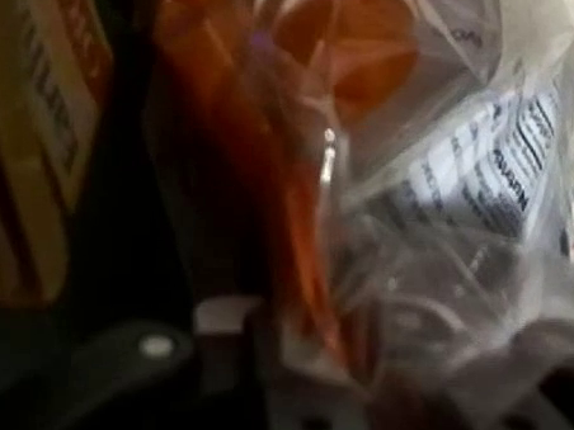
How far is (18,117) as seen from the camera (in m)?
0.115

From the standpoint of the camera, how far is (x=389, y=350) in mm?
126

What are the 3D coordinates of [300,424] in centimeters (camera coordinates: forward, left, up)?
(10.0, -0.1, -2.2)

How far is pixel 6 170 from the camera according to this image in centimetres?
11.1

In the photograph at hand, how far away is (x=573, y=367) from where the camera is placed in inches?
4.92

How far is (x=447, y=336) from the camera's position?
127 mm

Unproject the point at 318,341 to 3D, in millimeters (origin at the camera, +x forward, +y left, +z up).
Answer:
(125, -4, -17)

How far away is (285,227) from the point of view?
0.133 meters

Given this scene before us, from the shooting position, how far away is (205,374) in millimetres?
125

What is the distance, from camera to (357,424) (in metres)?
0.102

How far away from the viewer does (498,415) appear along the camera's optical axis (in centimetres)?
10.6
